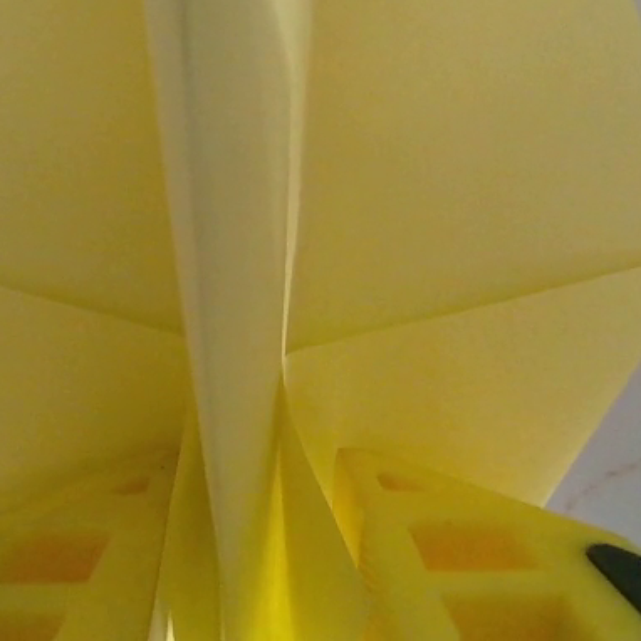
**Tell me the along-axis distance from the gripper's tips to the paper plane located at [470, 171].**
0.9 inches

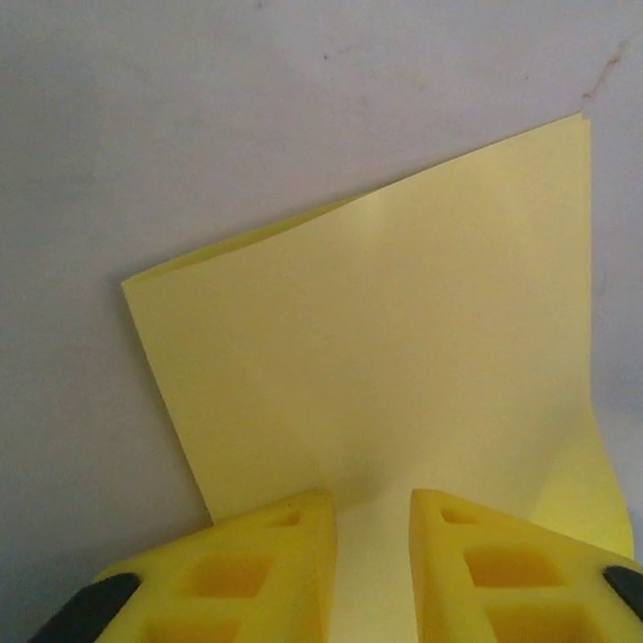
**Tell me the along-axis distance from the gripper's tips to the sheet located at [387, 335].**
0.5 inches

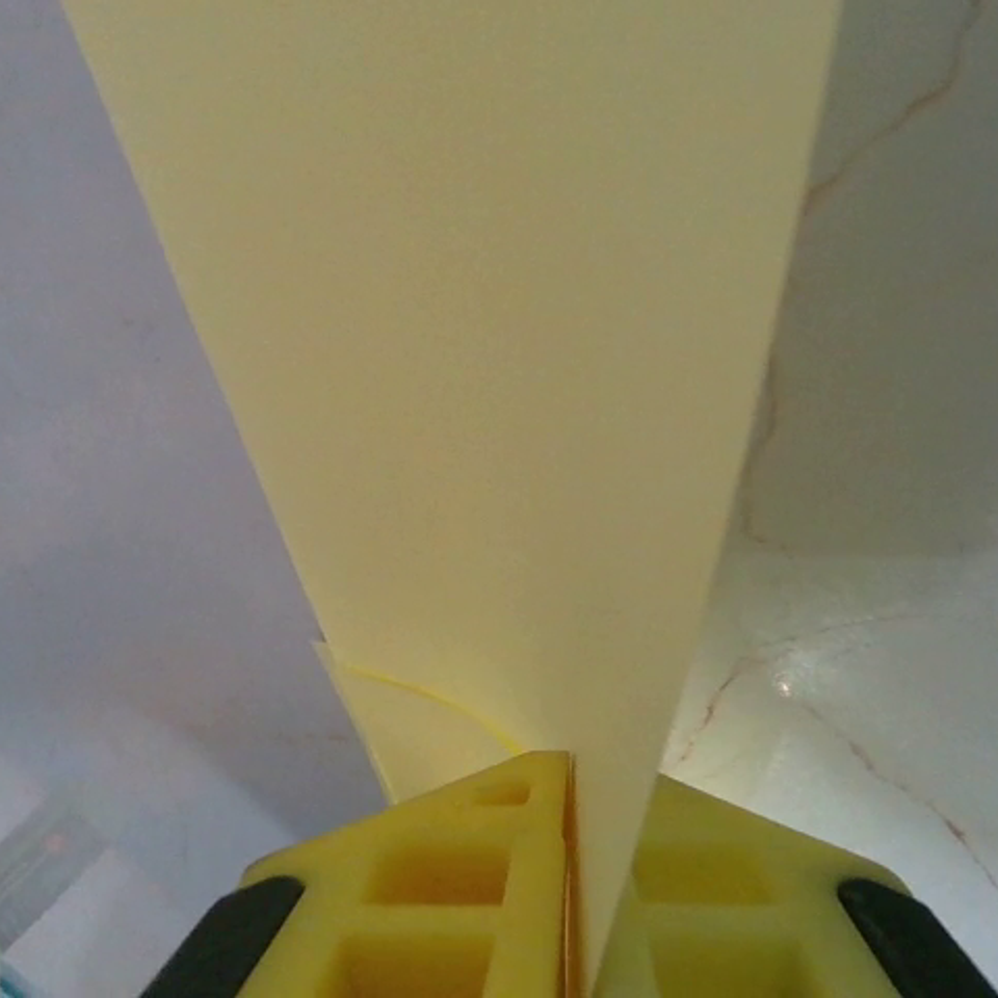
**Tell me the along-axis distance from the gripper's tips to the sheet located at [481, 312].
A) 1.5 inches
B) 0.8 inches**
B) 0.8 inches

